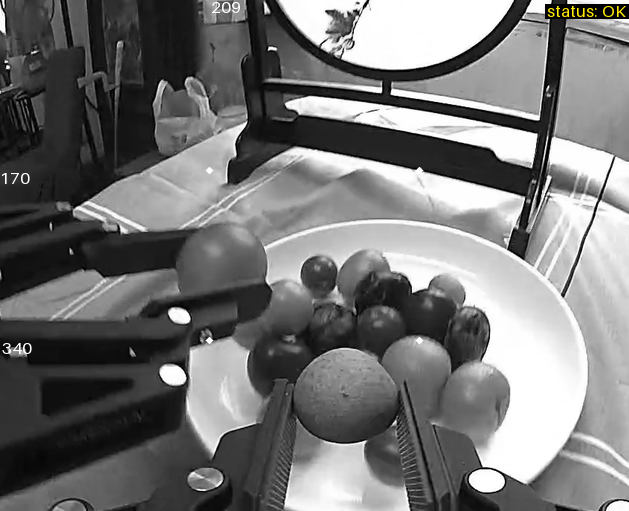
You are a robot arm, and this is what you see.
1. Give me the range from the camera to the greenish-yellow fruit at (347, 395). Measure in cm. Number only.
11.7
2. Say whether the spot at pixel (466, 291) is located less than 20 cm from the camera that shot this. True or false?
false
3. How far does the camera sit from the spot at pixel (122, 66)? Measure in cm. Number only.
156.7
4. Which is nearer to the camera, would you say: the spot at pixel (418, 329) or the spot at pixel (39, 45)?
spot at pixel (418, 329)
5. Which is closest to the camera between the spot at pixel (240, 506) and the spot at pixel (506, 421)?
spot at pixel (240, 506)
